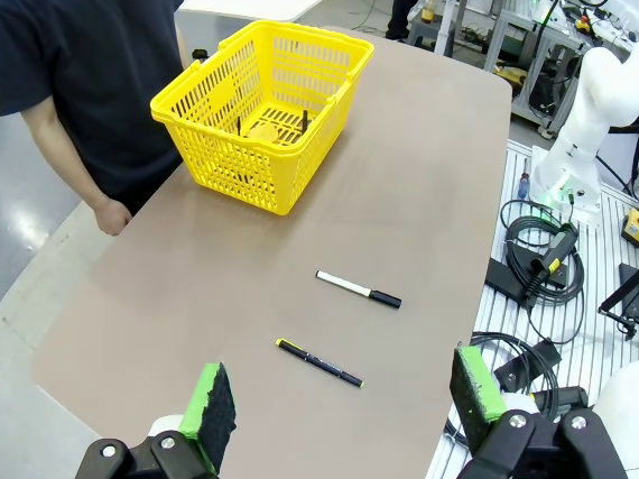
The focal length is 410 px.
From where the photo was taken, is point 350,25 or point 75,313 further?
point 350,25

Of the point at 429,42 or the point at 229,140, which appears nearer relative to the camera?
the point at 229,140

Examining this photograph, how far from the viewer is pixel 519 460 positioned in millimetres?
78

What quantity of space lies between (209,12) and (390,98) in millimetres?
777

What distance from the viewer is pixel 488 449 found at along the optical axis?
0.267ft

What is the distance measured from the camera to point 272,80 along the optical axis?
0.82 m

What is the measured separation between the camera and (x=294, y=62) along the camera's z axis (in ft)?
2.54

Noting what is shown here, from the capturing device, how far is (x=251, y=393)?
51.4 centimetres

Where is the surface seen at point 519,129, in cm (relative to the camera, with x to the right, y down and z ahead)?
(128.8, -70.5, 232.9)

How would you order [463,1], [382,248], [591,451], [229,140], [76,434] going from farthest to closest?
[463,1], [76,434], [382,248], [229,140], [591,451]

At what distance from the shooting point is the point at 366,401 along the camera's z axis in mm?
516

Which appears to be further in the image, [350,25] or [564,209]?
[350,25]

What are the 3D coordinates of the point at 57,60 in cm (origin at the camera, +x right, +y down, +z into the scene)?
(-47.0, -32.4, 57.2)

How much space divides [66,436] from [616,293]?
173.6 centimetres

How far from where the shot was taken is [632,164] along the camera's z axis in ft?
5.71

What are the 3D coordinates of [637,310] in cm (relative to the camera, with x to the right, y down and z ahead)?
(76.7, 16.9, 75.3)

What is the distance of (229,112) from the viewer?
749mm

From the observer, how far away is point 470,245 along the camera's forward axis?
67.8cm

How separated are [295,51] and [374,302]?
514 millimetres

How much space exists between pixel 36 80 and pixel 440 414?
0.86 metres

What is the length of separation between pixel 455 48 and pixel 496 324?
9.374ft

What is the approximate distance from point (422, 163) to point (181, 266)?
498 millimetres

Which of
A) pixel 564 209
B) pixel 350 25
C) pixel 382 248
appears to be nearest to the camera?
pixel 382 248
